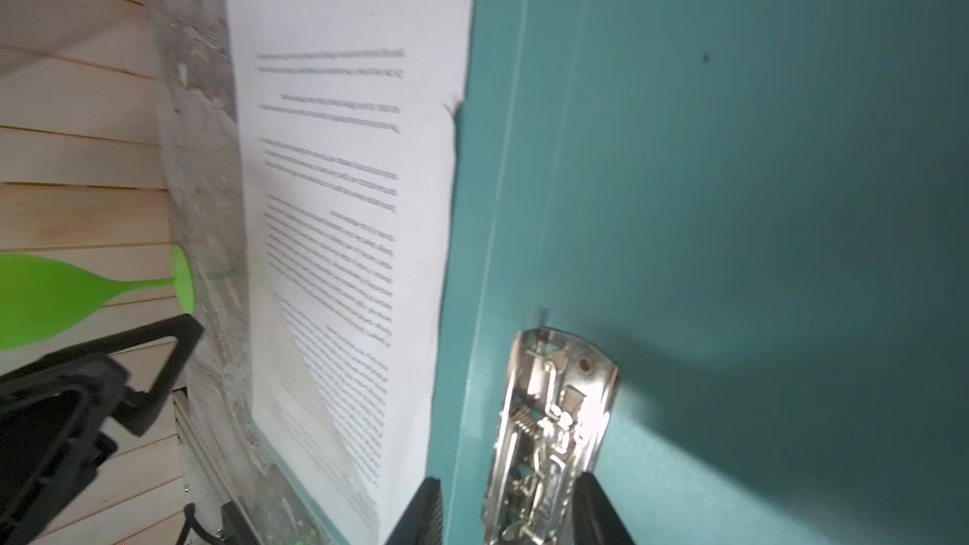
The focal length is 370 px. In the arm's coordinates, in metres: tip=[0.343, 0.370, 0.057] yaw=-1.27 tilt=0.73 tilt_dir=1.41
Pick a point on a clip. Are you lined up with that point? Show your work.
Clip: at (546, 449)
Going straight down, the gripper lands at: (567, 430)
Error right in the image ≈ -0.008 m
Error up in the image ≈ -0.009 m
Image right, in the arm's axes = (cos(yaw), sin(yaw)) = (cos(-1.27), sin(-1.27)) = (0.296, -0.955)
Image up, in the arm's axes = (-sin(yaw), cos(yaw)) = (0.955, 0.296)
Move = error right × image right + error up × image up = -0.008 × (0.296, -0.955) + (-0.009) × (0.955, 0.296) = (-0.011, 0.005) m
New position = tip + move = (0.343, 0.370) + (-0.011, 0.005) = (0.332, 0.375) m
Length of the move = √((-0.011)² + 0.005²) = 0.012 m
Lined up (within 0.02 m)? 0.012 < 0.02, so yes
